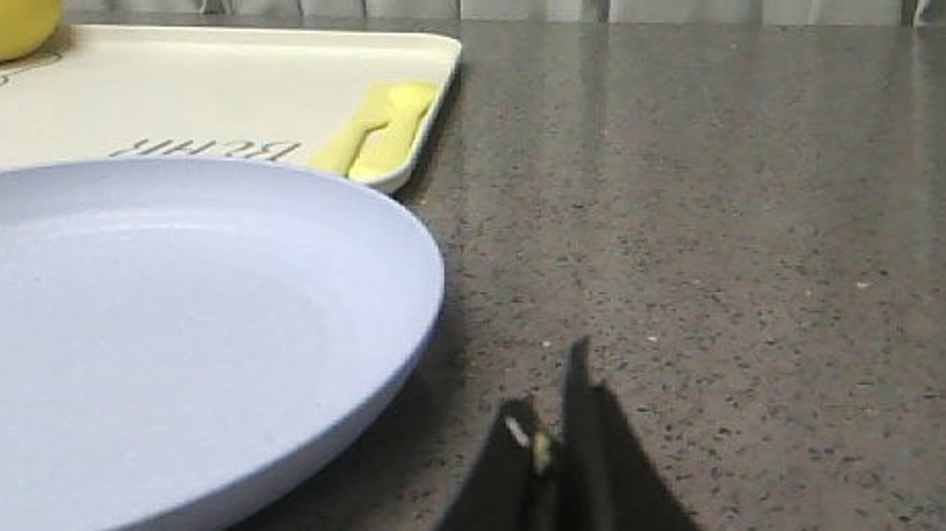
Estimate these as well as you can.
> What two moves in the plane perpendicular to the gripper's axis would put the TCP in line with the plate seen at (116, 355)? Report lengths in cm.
left 13.6 and down 8.7
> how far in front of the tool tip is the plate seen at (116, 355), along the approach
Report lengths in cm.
18.1
